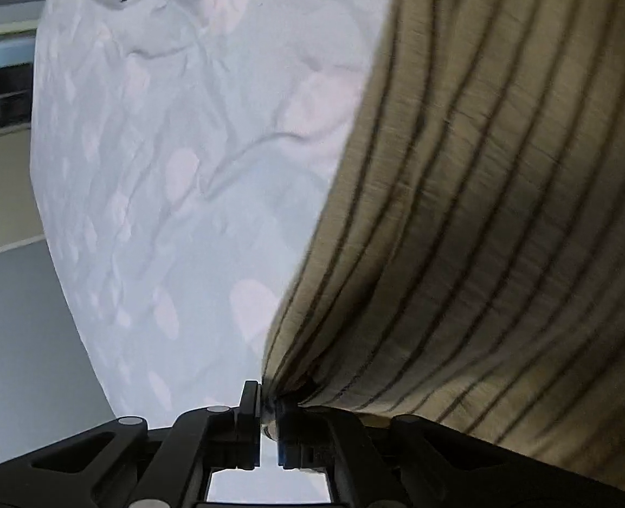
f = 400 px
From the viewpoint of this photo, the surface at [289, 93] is 8.0in away.
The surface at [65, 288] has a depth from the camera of 34.2in.
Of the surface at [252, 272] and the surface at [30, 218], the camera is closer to the surface at [252, 272].
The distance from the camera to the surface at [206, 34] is 9.6in.
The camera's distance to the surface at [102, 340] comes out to 26.3in.
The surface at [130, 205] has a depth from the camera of 15.7in.
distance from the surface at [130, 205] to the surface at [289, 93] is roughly 10.6in
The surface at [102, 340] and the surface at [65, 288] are 12.1in apart.
